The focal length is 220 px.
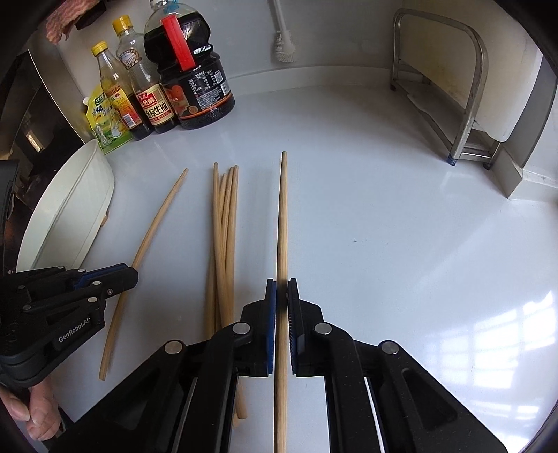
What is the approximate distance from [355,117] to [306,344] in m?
0.28

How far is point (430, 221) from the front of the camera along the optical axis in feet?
0.51

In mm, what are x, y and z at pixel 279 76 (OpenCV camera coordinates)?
(-1, -282, 298)

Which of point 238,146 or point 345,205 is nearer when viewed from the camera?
point 345,205

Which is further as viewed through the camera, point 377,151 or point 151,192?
point 151,192

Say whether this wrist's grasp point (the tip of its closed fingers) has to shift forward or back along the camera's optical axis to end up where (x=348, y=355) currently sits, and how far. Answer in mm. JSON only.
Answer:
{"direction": "back", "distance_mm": 69}

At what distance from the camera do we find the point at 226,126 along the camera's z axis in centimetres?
28.1

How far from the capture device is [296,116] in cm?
26.0

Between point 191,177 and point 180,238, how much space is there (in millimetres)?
85

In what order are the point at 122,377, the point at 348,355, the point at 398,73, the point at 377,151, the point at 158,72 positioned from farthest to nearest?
the point at 398,73 → the point at 158,72 → the point at 377,151 → the point at 122,377 → the point at 348,355

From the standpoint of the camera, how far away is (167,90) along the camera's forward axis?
0.23 m

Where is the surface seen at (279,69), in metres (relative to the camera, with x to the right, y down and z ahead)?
(-0.002, -0.291, 0.288)

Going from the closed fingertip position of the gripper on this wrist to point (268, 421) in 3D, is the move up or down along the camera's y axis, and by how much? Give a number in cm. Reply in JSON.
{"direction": "down", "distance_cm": 8.7}

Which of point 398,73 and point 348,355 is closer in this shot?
point 348,355

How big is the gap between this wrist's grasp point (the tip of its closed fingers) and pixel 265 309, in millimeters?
39

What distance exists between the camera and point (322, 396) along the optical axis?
110 mm

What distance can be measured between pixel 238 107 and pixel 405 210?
0.989 ft

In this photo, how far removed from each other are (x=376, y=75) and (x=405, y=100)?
7.2 centimetres

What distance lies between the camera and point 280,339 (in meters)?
0.11

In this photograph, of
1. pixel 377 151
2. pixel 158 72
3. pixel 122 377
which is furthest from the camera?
pixel 158 72

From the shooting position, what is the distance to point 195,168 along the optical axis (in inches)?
9.47

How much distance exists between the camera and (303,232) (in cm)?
17.1

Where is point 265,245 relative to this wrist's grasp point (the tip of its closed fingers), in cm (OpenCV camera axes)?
(-1.3, -3.0, 4.2)

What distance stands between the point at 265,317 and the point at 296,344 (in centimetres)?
1.9

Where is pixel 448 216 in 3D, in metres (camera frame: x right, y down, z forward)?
(0.155, -0.020, 0.153)

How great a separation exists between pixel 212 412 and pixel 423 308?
5.80 inches

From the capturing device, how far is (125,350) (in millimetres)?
141
